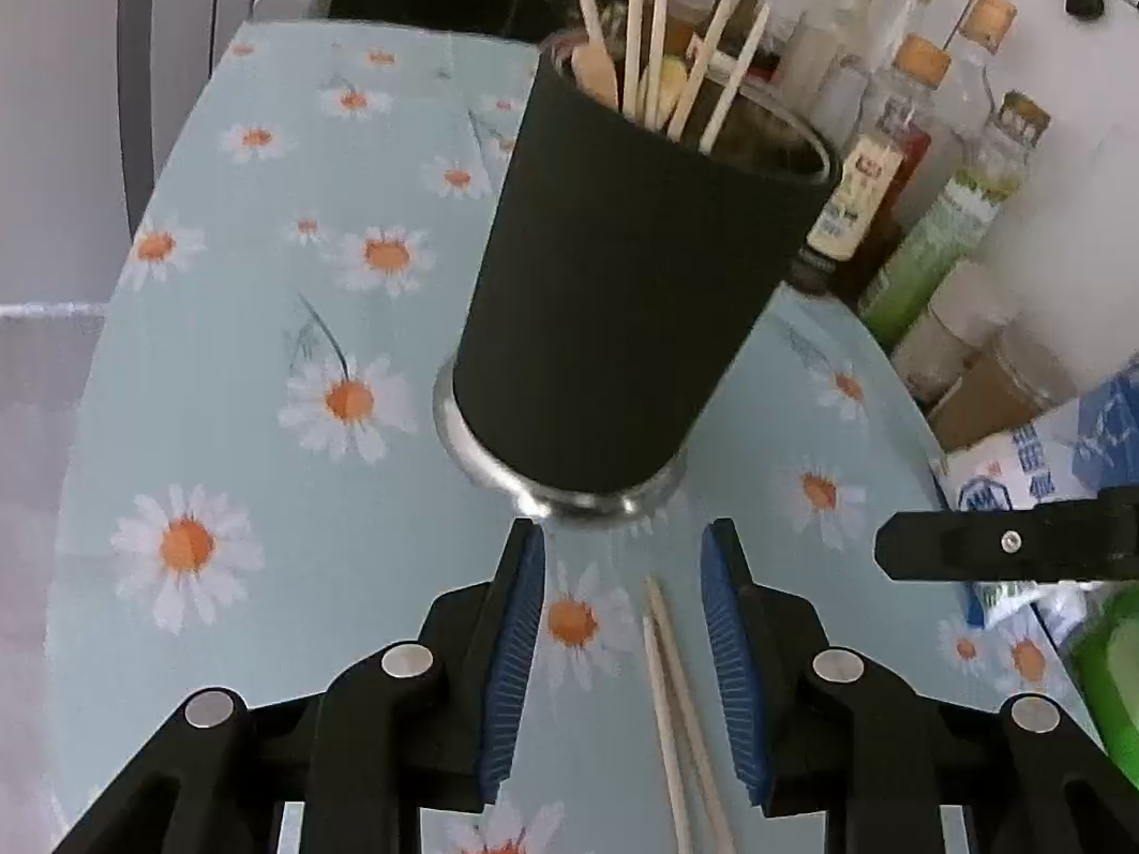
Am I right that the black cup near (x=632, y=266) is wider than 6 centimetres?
yes
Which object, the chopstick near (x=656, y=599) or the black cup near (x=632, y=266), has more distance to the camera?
the chopstick
